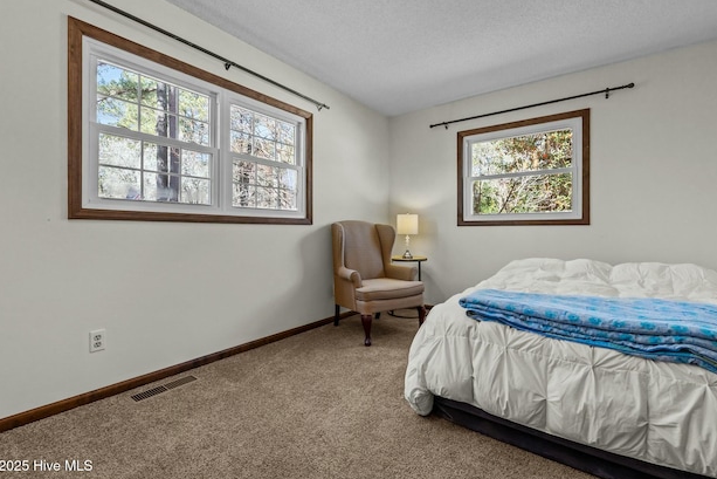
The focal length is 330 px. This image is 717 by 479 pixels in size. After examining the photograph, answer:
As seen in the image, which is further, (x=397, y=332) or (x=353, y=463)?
(x=397, y=332)

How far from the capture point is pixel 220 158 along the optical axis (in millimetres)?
2673

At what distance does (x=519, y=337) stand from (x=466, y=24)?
2299 mm

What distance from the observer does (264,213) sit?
300 cm

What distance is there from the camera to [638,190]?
301 cm

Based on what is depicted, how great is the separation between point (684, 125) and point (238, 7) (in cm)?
372

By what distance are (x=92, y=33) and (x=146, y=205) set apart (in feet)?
3.35

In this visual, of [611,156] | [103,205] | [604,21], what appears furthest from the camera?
[611,156]

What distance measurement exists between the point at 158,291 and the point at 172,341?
37 centimetres

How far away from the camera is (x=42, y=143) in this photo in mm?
1783

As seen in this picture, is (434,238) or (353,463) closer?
(353,463)

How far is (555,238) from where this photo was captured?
11.2ft

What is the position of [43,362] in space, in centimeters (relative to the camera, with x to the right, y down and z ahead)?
(-168, 66, 179)

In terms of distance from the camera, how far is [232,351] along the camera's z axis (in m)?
2.68

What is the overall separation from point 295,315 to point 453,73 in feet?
9.36

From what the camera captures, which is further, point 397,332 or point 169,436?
point 397,332

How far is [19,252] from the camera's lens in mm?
1717

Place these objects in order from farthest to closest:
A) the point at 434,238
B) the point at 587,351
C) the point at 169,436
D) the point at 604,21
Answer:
1. the point at 434,238
2. the point at 604,21
3. the point at 169,436
4. the point at 587,351

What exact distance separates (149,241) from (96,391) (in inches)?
36.3

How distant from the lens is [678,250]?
2849 millimetres

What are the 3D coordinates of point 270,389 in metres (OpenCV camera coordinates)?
(-0.55, 0.94, 2.10)

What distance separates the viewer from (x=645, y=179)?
9.78 feet

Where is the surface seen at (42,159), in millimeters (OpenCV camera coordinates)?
(-1685, -425, 1785)
